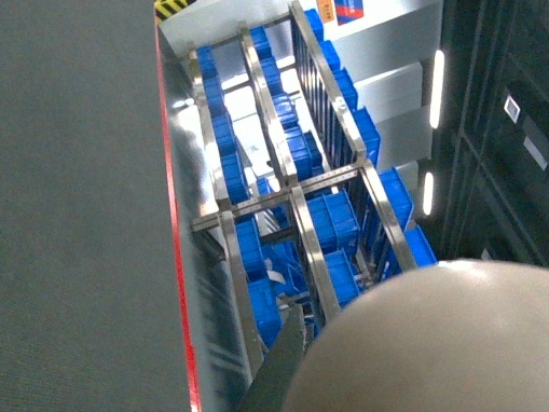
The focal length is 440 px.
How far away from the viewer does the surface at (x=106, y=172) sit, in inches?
Depth: 22in.
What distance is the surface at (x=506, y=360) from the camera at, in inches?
Close to 3in.
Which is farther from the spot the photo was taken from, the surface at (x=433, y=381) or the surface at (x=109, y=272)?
The surface at (x=109, y=272) sits farther back.
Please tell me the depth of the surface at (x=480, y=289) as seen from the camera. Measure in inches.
The surface at (x=480, y=289) sits about 3in away.
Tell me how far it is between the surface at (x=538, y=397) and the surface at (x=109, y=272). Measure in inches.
approx 18in
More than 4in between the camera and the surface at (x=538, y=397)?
No.
